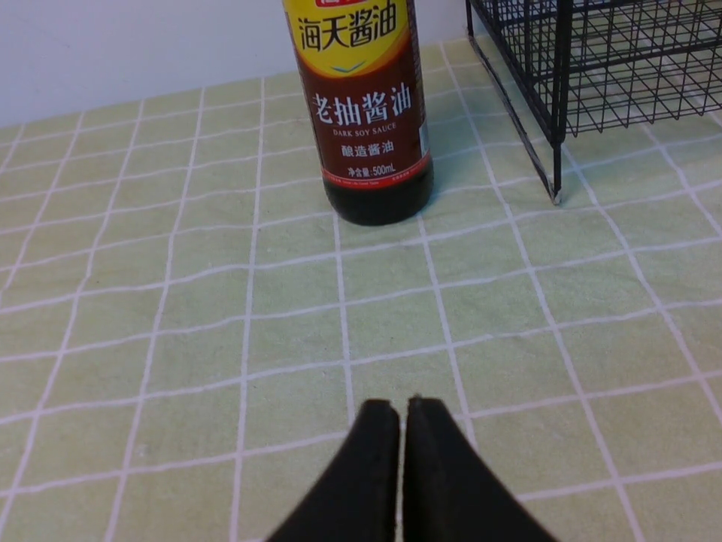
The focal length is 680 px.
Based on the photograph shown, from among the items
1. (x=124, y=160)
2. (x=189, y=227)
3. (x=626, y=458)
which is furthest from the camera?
(x=124, y=160)

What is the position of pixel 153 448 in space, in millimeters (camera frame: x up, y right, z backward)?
(-74, -86, -286)

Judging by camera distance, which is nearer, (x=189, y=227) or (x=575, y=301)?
(x=575, y=301)

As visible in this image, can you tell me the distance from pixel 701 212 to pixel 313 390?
217 millimetres

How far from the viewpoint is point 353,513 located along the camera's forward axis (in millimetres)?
79

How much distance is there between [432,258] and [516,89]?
178 mm

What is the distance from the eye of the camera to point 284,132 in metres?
0.47

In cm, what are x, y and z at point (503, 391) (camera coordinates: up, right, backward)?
(-5.0, 5.9, -28.0)

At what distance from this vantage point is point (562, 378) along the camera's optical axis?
11.00 inches

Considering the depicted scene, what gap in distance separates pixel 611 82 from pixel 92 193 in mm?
350

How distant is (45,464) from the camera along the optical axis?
11.36 inches

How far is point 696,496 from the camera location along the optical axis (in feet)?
0.77

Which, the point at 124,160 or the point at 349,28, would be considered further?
the point at 124,160

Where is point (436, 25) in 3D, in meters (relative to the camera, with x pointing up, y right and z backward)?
(0.193, 0.059, -0.535)

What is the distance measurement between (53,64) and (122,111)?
0.06m

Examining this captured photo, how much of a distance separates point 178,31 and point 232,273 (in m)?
0.24

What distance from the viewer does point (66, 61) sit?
0.52 metres

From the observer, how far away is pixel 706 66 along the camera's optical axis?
444 mm

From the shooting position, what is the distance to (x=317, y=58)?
305 mm

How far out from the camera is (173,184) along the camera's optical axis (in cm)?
44.2

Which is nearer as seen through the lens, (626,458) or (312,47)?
(626,458)

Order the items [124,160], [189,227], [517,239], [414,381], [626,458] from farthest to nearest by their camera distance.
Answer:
[124,160]
[189,227]
[517,239]
[414,381]
[626,458]

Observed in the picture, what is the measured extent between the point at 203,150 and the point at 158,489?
0.26 meters
